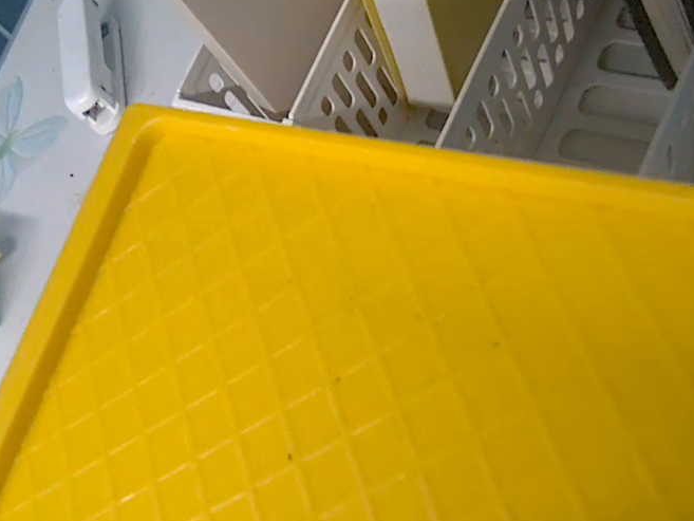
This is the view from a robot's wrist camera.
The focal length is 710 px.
**Question:** Say which is more distant from the camera: point (252, 28) or point (370, 204).
[A] point (252, 28) [B] point (370, 204)
**Answer:** A

**Question:** Identify whichever of point (575, 322) and point (391, 227) lies farther from the camera.
[A] point (575, 322) [B] point (391, 227)
**Answer:** B

**Question:** Report the depth value at point (370, 327).
[A] 12 centimetres [B] 2 centimetres [C] 3 centimetres [D] 6 centimetres
**Answer:** A

**Question:** Range to point (313, 268)?
[A] 13 centimetres [B] 20 centimetres [C] 29 centimetres [D] 43 centimetres
**Answer:** A

